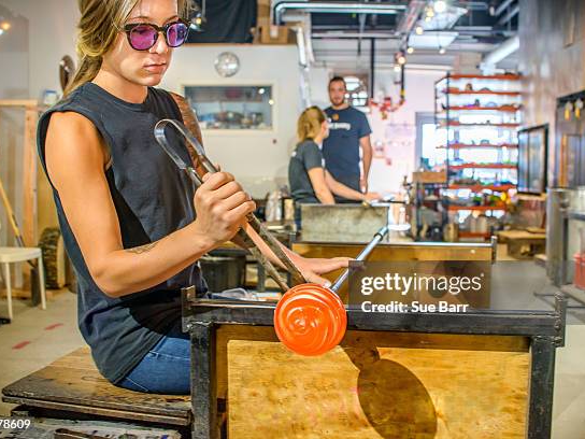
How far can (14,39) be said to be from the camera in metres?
5.24

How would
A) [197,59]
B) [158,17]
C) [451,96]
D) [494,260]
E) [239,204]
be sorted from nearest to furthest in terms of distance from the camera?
[239,204] < [158,17] < [494,260] < [197,59] < [451,96]

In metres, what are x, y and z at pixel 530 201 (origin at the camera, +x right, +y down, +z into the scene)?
(3.47, -0.26, 9.29)

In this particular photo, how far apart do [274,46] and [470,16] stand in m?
5.76

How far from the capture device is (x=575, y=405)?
3.12m

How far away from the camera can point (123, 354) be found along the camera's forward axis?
134 cm

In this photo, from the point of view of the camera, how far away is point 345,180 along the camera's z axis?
5.73m

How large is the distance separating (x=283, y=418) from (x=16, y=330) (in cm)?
374

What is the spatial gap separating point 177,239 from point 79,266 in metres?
0.34

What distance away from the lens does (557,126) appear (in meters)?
8.26

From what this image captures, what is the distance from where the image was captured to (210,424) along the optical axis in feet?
3.76

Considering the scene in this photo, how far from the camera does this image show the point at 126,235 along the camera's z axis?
4.32ft

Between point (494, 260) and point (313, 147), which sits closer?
point (494, 260)

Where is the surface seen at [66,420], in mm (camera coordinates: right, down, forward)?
(-479, 424, 1346)

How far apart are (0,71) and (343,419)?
495 cm

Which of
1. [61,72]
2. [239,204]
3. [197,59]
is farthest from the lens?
[197,59]

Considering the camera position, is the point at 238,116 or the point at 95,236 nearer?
the point at 95,236

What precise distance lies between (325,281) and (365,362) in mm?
391

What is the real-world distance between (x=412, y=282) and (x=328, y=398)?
853 millimetres

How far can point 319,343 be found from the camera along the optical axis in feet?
3.04

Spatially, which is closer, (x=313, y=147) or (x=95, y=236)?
(x=95, y=236)

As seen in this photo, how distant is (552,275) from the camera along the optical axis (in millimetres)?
6036

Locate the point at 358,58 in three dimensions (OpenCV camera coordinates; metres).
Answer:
(1.53, -3.72, 14.76)
